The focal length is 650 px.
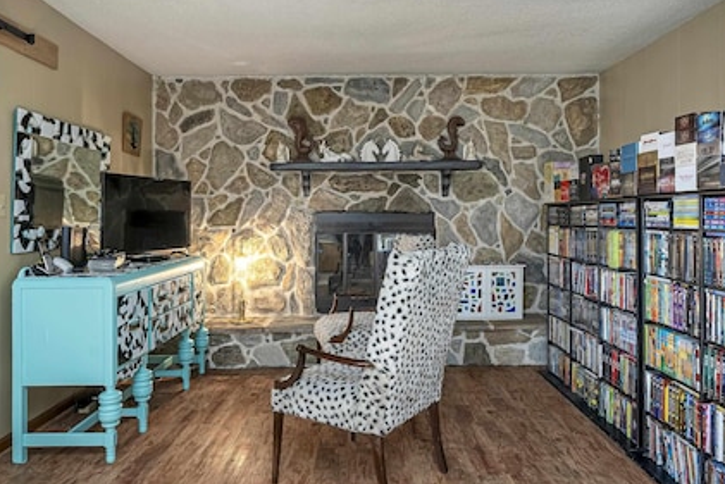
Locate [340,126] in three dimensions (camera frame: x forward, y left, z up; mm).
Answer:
(5795, 196, 999)

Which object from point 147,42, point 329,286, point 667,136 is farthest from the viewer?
point 329,286

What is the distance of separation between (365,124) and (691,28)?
2612mm

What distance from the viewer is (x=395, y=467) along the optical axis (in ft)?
10.4

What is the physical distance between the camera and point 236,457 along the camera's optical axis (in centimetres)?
332

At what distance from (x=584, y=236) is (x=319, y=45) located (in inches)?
89.8

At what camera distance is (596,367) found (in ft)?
13.3

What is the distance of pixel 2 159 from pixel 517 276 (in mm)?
3941

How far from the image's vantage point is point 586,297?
4.28 m

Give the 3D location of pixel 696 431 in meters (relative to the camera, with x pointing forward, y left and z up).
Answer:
(2.75, -1.44, -0.82)

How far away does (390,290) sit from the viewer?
2.60 metres

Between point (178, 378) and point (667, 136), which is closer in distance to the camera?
point (667, 136)

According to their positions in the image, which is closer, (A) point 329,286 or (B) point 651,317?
(B) point 651,317

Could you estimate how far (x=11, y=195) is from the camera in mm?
3473

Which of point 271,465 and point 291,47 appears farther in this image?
point 291,47

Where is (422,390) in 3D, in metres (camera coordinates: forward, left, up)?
(2.88, -0.27, -0.67)

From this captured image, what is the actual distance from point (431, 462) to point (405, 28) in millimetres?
2734

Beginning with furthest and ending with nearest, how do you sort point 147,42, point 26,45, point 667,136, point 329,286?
point 329,286, point 147,42, point 26,45, point 667,136

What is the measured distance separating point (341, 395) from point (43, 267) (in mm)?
1819

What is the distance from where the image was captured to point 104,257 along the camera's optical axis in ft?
12.3

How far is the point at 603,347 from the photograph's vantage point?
391 centimetres

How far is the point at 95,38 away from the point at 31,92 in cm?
103

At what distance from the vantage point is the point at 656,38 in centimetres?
461
